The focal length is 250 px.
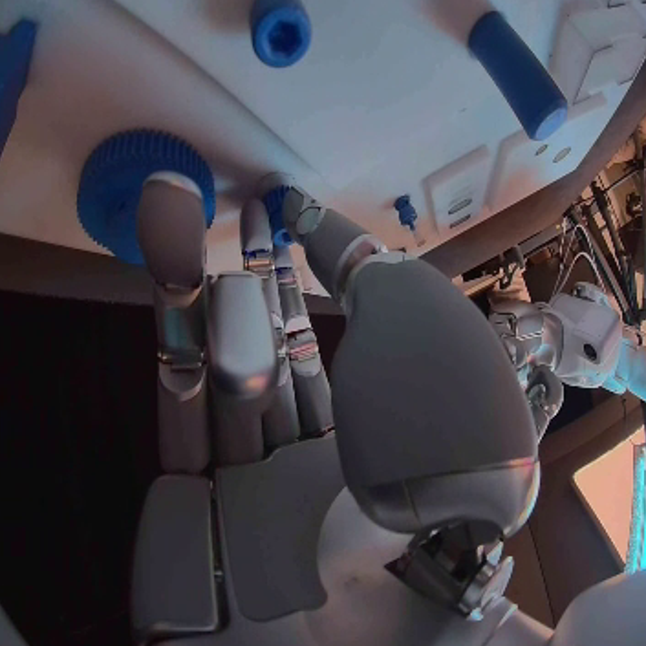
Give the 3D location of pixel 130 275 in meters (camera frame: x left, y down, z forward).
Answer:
(0.147, -0.025, 0.155)

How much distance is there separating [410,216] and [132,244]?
0.184m

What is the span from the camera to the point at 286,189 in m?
0.114

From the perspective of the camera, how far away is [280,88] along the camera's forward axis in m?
0.064

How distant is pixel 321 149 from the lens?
0.095 meters

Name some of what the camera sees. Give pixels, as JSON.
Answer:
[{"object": "blue gear", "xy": [138, 187]}]

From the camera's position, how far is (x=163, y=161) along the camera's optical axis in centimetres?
7.5

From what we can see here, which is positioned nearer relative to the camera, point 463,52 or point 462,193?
point 463,52

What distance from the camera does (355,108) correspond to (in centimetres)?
8.0

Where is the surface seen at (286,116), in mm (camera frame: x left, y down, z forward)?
(14, -58, 75)

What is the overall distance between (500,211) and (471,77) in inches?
10.47

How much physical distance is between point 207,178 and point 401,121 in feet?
0.289

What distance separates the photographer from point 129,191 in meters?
0.079

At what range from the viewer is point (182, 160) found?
0.259ft

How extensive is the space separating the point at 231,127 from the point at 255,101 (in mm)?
23

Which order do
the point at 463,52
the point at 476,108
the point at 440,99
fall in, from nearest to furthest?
the point at 463,52 < the point at 440,99 < the point at 476,108

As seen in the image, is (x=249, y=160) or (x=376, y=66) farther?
(x=249, y=160)

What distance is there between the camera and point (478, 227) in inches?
11.80
